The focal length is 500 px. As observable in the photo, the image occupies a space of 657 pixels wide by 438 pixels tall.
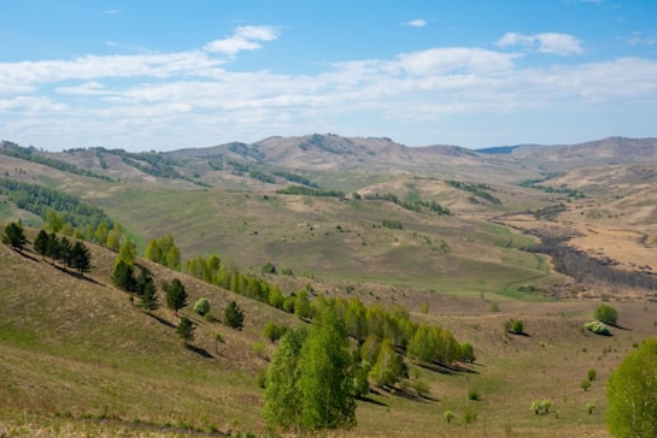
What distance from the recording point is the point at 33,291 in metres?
68.6

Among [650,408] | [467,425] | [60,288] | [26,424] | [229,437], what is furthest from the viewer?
[60,288]

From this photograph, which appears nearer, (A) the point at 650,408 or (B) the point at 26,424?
(B) the point at 26,424

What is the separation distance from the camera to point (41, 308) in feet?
215

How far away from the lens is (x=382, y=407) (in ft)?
220

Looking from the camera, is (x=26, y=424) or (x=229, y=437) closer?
(x=26, y=424)

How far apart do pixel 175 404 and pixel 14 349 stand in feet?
63.0

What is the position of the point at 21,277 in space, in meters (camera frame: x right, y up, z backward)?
(-42.74, -8.04, -71.01)

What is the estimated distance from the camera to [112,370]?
54512 millimetres

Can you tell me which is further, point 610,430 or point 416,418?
point 416,418

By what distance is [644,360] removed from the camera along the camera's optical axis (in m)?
41.2

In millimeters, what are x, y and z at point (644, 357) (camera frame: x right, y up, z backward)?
(25908, -11338, -41474)

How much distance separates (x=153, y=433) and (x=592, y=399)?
65922mm

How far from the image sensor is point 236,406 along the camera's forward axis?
53.6m

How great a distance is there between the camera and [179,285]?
79.9 m

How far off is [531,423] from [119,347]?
5123 centimetres

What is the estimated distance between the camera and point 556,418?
63.3m

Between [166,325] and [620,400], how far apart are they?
5721 centimetres

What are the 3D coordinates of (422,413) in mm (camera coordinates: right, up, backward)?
(12484, -25779, -68111)

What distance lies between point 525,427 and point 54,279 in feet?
217

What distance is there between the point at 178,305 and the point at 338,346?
160 ft

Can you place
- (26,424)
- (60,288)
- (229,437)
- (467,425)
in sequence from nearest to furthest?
(26,424)
(229,437)
(467,425)
(60,288)

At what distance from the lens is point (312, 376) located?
1456 inches
